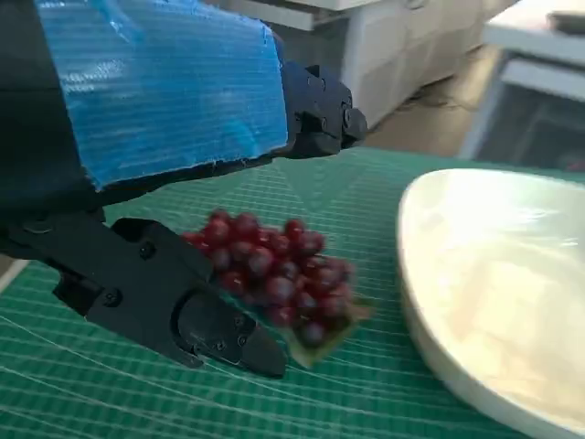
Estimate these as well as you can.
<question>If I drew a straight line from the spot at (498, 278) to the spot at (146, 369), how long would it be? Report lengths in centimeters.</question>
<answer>28.2 cm</answer>
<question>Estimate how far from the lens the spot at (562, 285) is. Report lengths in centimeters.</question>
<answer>30.1 cm</answer>
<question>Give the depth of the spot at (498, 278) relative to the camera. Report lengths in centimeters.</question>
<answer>30.2 cm</answer>
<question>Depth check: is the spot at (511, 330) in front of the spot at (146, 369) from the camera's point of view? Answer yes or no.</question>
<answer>No</answer>
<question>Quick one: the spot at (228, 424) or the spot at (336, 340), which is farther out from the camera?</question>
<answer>The spot at (336, 340)</answer>
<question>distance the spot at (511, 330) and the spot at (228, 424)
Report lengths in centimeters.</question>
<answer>21.0 cm</answer>
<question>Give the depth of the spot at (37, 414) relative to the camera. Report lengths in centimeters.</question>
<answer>19.8 cm</answer>
